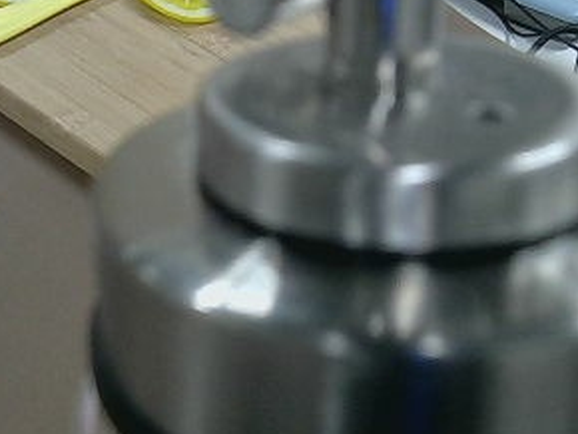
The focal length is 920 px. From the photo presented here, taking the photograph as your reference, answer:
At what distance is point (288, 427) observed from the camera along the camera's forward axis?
0.23m

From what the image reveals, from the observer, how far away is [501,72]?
0.952 ft

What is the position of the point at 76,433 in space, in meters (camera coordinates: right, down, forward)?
(-0.078, 0.080, 0.338)

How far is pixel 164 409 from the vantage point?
0.804 feet

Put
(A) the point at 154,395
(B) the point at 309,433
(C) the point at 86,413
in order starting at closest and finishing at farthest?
(B) the point at 309,433 → (A) the point at 154,395 → (C) the point at 86,413

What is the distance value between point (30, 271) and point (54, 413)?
0.07m

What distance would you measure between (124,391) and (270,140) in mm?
82

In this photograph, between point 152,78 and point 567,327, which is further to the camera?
point 152,78

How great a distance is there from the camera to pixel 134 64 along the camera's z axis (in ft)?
1.59

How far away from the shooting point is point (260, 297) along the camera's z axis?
0.23m

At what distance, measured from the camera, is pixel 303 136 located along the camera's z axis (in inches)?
9.64

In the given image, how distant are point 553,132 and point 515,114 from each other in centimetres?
1.2

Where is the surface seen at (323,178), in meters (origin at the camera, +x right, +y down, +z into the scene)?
(0.009, -0.010, 0.239)

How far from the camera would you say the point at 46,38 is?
48.6 cm

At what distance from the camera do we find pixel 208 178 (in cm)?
26.1

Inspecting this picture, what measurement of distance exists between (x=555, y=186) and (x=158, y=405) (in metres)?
0.13

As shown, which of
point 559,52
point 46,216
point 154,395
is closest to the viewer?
point 154,395

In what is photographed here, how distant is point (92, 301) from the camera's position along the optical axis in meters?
0.39

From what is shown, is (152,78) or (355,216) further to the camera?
(152,78)

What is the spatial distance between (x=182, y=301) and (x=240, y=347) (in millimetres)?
20

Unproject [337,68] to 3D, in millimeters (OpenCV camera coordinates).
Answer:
(13, -40, 248)

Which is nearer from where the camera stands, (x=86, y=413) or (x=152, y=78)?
(x=86, y=413)

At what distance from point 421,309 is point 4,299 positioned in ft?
0.69
